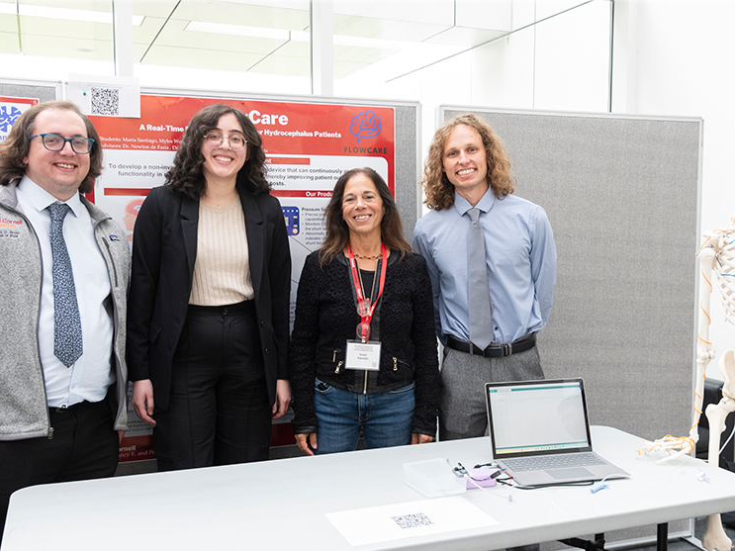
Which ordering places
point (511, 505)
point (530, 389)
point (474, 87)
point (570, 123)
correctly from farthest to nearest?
point (474, 87) > point (570, 123) > point (530, 389) > point (511, 505)

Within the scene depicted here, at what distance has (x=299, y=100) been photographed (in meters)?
2.61

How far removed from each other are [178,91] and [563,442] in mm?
1863

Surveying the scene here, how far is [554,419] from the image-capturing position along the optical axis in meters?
1.89

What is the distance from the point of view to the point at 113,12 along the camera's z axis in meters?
3.43

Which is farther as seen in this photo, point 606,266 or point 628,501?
point 606,266

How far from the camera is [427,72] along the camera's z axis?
4.39 meters

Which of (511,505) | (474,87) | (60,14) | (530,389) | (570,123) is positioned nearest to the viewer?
(511,505)

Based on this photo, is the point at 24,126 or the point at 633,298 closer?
the point at 24,126

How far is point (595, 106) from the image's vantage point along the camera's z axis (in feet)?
15.1

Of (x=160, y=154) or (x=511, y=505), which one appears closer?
(x=511, y=505)

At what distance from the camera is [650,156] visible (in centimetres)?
294

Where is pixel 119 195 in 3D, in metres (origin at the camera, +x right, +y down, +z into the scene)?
(-0.93, -0.30, 2.43)

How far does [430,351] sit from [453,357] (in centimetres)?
12

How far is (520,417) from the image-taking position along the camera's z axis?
187 cm

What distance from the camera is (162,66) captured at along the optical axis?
3567 millimetres

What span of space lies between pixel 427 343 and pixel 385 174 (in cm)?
84

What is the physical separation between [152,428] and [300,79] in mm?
2295

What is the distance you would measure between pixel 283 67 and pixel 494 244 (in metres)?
2.11

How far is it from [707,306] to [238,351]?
1502 millimetres

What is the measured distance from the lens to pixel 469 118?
2.41 m

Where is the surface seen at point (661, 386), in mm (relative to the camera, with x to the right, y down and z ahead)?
(1396, 526, 3012)

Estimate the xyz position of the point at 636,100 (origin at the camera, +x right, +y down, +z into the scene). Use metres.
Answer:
(1.85, -1.20, 4.36)
